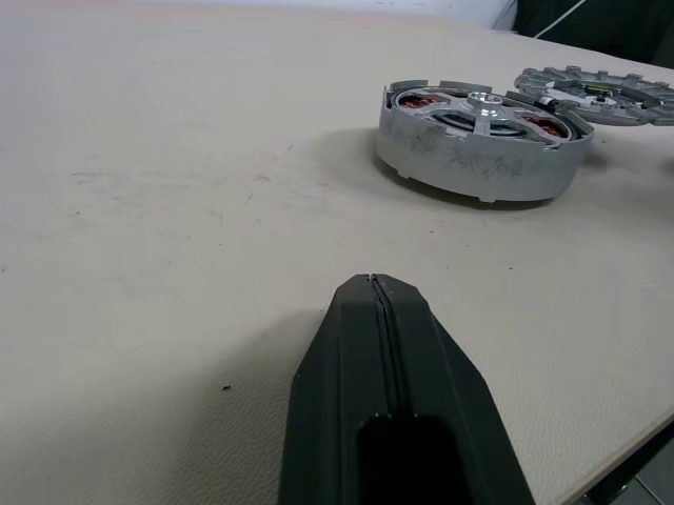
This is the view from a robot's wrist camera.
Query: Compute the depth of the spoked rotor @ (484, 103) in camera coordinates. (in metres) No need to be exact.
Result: 0.19 m, roughly.
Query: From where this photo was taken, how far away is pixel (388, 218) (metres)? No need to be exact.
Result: It's roughly 0.15 m from the lens.
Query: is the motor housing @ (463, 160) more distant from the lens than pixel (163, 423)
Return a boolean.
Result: True
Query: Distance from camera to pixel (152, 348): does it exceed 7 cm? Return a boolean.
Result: True
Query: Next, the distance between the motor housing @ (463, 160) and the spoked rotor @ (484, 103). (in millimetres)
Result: Just about 41 mm.
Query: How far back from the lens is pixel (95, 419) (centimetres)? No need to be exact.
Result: 8 cm from the camera.
